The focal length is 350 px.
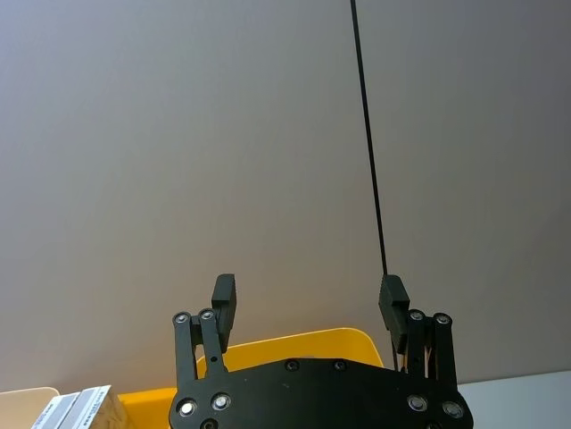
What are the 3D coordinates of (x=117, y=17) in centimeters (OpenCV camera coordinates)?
(-14.8, -17.2, 30.2)

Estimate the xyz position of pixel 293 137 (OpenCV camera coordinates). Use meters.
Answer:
(0.006, -0.073, 0.333)

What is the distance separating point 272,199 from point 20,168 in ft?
0.85

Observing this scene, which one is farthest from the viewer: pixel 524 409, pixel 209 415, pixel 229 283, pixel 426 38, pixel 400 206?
pixel 524 409

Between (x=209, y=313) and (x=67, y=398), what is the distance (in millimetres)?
365

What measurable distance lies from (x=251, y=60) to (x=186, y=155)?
0.11 meters

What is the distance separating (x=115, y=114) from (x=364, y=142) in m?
0.24

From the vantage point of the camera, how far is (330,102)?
320 millimetres

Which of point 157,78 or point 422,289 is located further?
point 422,289

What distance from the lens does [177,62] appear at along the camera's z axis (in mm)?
313

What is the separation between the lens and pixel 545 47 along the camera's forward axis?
0.29m

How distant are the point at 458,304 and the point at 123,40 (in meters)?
0.43

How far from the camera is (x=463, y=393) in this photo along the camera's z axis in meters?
0.42

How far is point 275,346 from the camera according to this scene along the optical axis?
40.2 centimetres

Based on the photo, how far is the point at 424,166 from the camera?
33.7 cm

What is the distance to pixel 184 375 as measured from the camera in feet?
0.42

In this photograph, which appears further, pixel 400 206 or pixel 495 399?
pixel 495 399

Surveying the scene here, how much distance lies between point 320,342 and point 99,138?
12.58 inches

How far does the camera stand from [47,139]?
0.34 m

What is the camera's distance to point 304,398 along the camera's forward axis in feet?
0.36

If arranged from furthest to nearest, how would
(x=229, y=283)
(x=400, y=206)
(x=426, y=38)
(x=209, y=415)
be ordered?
(x=400, y=206)
(x=426, y=38)
(x=229, y=283)
(x=209, y=415)

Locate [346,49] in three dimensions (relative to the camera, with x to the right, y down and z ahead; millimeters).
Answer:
(52, -143, 304)

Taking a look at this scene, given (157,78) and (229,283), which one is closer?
(229,283)
